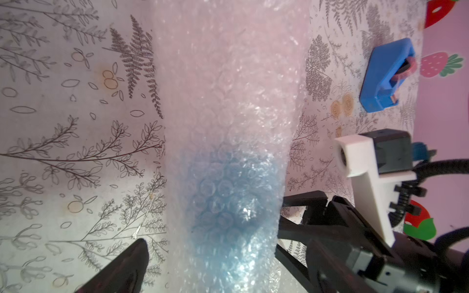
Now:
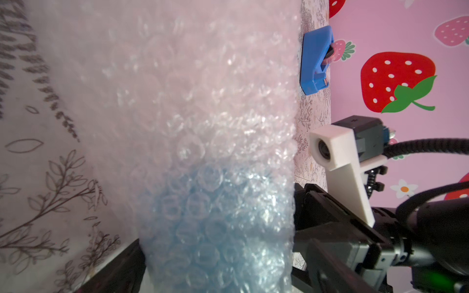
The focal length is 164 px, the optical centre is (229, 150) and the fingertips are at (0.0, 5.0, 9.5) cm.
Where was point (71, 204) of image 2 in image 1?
[149, 150]
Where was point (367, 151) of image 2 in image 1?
[390, 164]
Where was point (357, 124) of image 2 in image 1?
[380, 135]
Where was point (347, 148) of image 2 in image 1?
[365, 156]
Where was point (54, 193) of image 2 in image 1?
[143, 141]
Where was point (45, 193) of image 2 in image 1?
[139, 140]
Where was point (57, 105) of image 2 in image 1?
[154, 95]
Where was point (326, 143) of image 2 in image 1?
[343, 148]
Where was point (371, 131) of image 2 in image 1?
[395, 143]
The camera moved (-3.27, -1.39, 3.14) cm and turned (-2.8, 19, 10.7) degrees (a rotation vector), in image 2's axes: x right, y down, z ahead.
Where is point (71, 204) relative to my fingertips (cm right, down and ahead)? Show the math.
Same point in image 1: (149, 150)
Lens distortion: small, but non-square pixels can throw off triangulation
Depth by eye ≈ 8.2 cm
Right of the camera ≈ -7.9 cm
Down from the camera ≈ 2.5 cm
Offset = (right, down, depth) - fingertips = (-7.9, 2.5, 8.2) - (0.0, 5.0, 9.5) = (-7.9, -2.5, -1.3) cm
If I closed now, would that point be between the fingertips? no
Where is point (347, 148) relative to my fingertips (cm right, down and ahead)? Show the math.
Same point in image 1: (365, 156)
Lens distortion: small
Without the rotation = (365, 156) rotated by (2.8, -19, -10.7) degrees = (290, 131)
Disparity in x = 290 - 347 = -57 px
Pixels from centre = 290 - 229 = 61 px
Depth = (focal length · move right - pixels from centre · move ahead) / disparity = (164 · (-3.27) - 61 · 3.14) / (-57) = (-536.28 - 191.54) / (-57) = -727.82 / (-57) = 12.8 cm
Right of the camera = (x - centre x) · depth / focal length = (347 - 229) · 12.8 / 164 = 9.2 cm
Down from the camera = (y - centre y) · depth / focal length = (148 - 150) · 12.8 / 164 = -0.2 cm
Offset = (right, down, depth) - fingertips = (9.2, -0.2, 12.8) - (0.0, 5.0, 9.5) = (9.2, -5.2, 3.3) cm
If I closed now, would that point be between the fingertips? no
